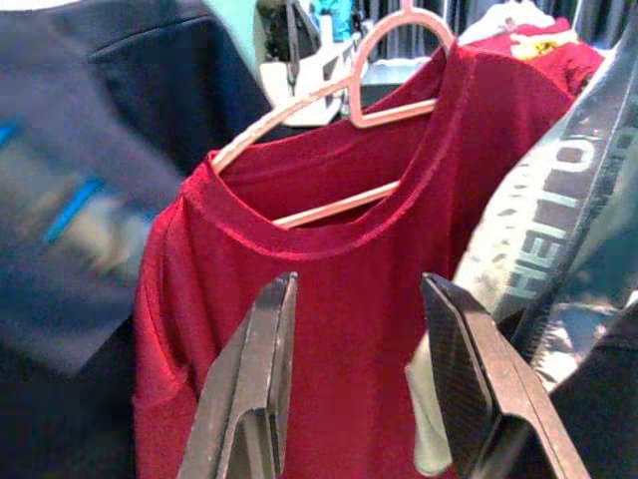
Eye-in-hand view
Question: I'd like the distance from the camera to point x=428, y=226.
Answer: I'd say 9.5 in.

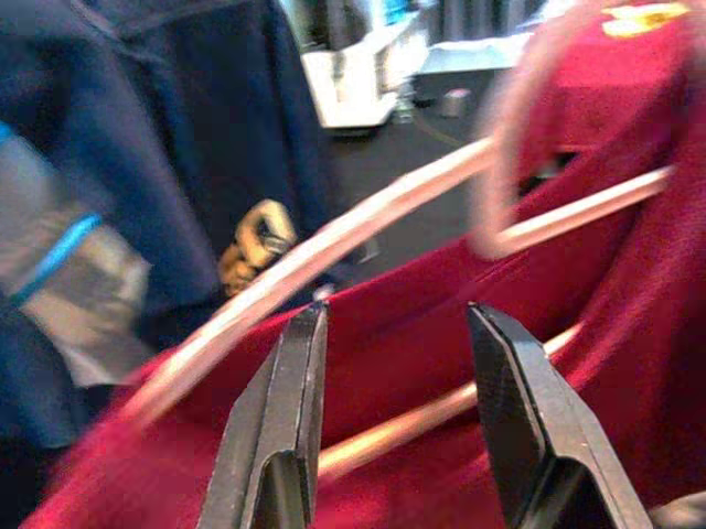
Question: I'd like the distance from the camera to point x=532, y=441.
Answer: I'd say 2.8 in.

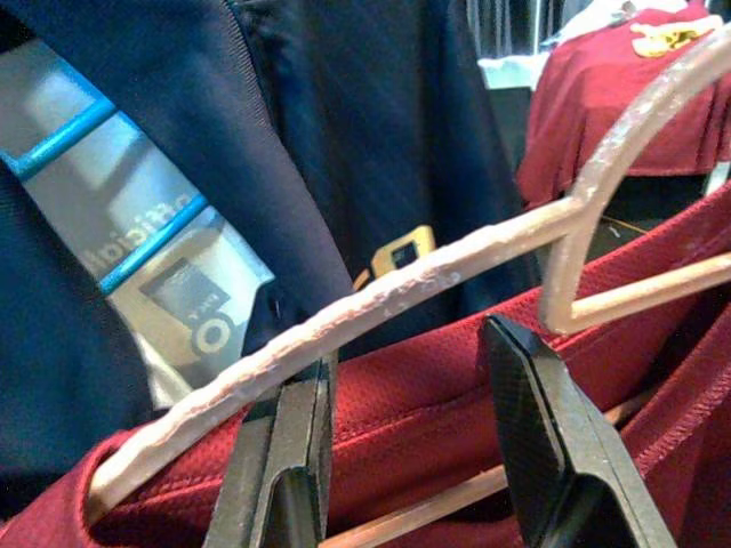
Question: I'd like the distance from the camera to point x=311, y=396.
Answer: I'd say 3.1 in.

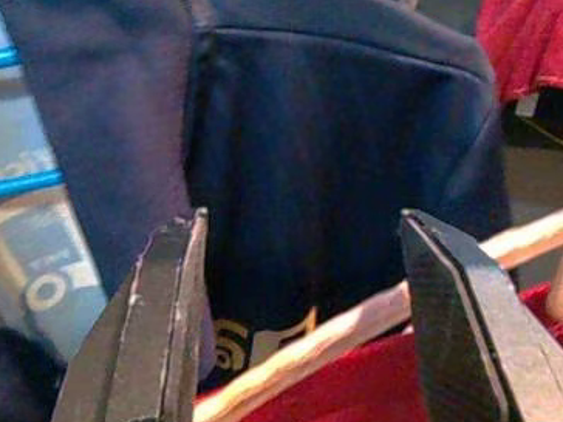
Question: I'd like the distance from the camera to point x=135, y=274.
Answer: I'd say 3.4 in.

